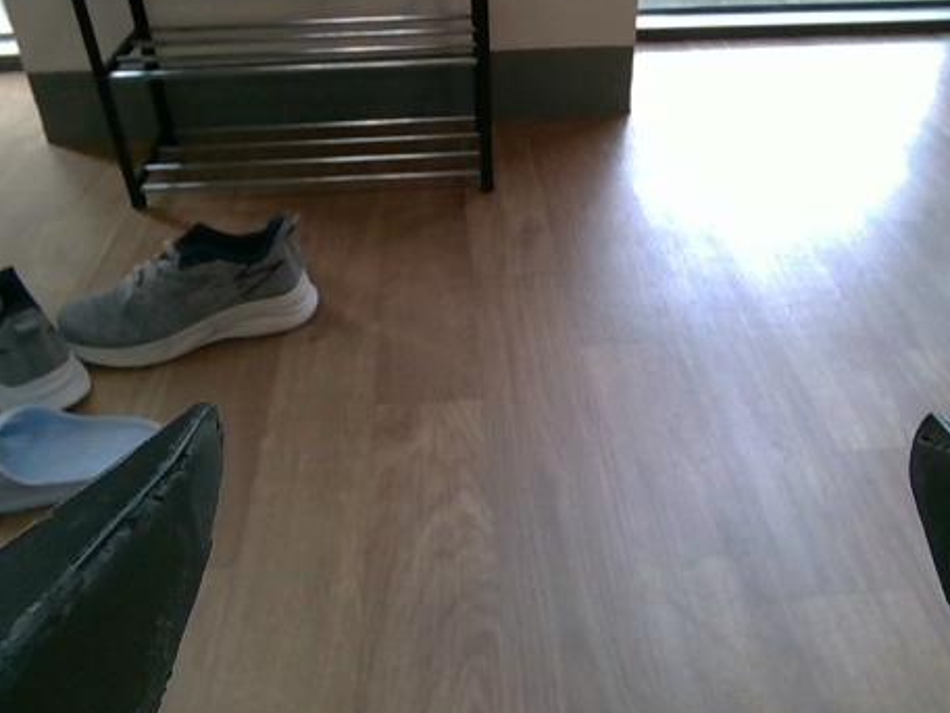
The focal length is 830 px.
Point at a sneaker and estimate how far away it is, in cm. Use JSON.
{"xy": [215, 284], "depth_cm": 85.9}
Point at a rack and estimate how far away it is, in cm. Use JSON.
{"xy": [386, 149], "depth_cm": 128.7}
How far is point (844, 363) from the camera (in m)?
0.866
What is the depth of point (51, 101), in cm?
128.7
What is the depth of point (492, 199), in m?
1.158
